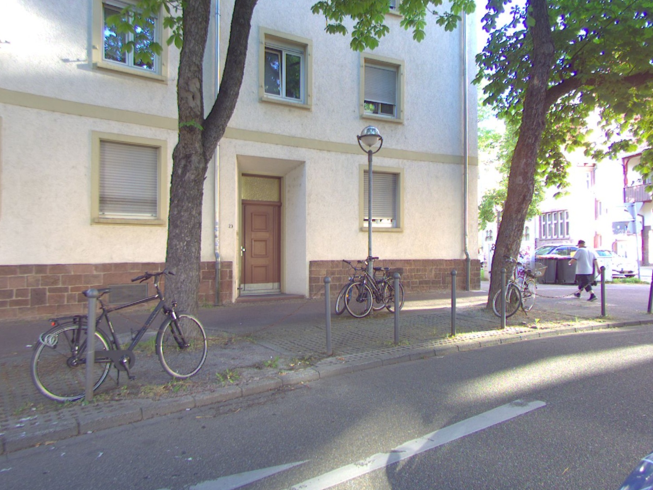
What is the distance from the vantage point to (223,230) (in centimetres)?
1022

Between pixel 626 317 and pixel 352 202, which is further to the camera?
pixel 352 202

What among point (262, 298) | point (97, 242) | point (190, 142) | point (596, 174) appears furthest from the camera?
point (596, 174)

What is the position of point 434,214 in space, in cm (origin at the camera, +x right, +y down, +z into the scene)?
(318, -86, 1338)

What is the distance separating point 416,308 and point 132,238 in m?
6.27

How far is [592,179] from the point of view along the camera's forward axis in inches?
1635

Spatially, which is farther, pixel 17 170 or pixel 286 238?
pixel 286 238

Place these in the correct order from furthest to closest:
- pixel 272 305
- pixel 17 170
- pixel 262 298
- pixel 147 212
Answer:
pixel 262 298 → pixel 272 305 → pixel 147 212 → pixel 17 170

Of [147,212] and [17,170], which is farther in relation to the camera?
[147,212]

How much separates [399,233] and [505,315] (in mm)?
5106

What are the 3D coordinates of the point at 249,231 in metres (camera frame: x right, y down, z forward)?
(-1.99, -0.32, 11.41)

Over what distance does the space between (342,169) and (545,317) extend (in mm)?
5880

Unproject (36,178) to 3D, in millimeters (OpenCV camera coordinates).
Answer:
(-5384, -1193, 7928)

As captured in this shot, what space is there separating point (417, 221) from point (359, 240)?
80.2 inches

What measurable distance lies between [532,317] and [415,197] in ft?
16.7

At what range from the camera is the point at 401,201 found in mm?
12898

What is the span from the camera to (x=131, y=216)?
361 inches

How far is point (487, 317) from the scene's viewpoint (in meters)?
8.98

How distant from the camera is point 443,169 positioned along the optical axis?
13528 mm

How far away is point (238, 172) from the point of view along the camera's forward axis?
1082 centimetres

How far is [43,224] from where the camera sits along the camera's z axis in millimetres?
7993

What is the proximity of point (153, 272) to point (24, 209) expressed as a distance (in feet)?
16.1

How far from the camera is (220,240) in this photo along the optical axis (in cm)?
1016
